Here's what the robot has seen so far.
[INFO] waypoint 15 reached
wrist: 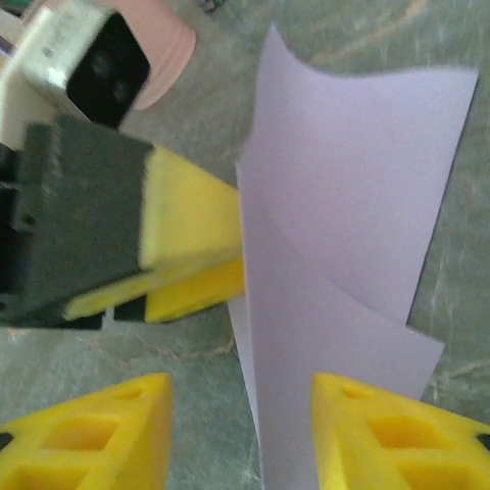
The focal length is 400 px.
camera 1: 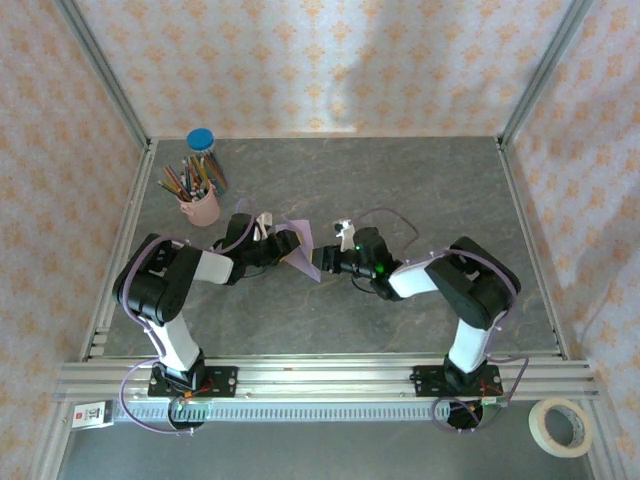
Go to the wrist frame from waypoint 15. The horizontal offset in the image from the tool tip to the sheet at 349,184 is 0.047 m right.
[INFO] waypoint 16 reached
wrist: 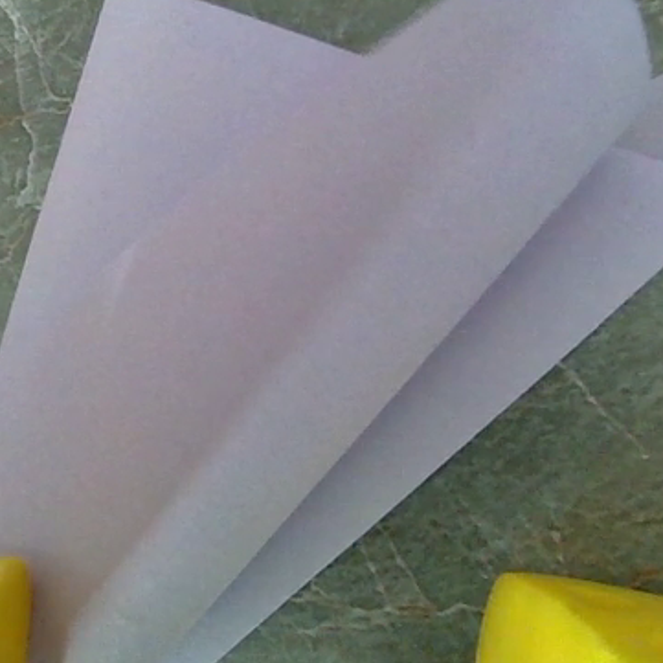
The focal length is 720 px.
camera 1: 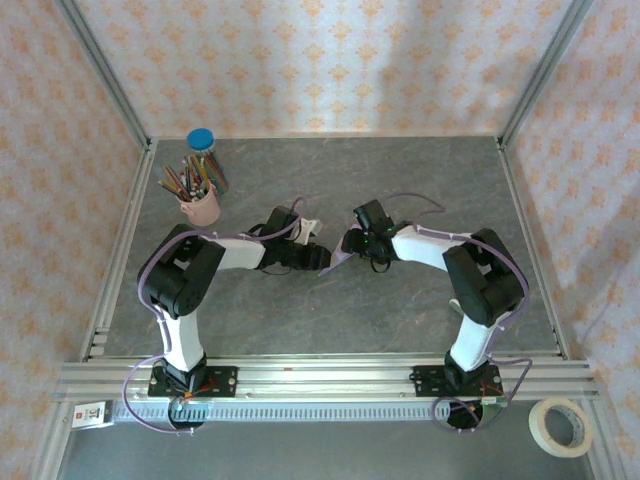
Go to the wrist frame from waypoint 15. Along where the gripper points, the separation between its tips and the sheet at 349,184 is 0.097 m.
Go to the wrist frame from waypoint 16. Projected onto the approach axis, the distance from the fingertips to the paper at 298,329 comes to 0.012 m.
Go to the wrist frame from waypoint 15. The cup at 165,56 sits 0.340 m from the camera.
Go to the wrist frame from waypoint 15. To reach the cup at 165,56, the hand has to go left.
